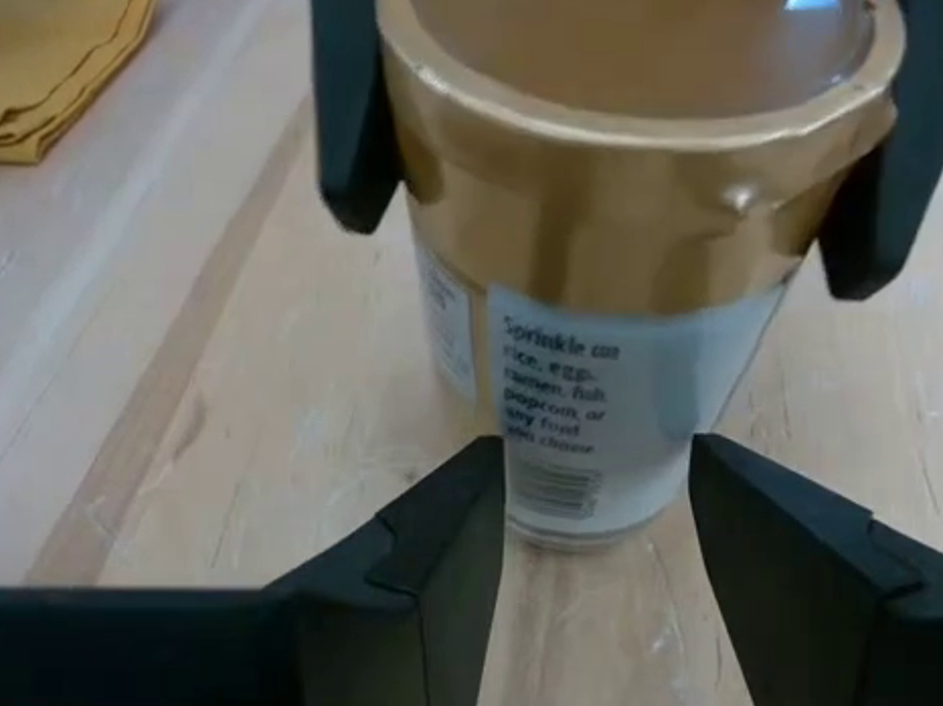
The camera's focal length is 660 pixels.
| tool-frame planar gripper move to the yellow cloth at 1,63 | left 8.3 inches and up 3.0 inches |
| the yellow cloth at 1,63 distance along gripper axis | 6.9 inches |
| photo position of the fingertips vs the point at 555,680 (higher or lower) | higher |
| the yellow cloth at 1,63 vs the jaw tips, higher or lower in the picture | higher |
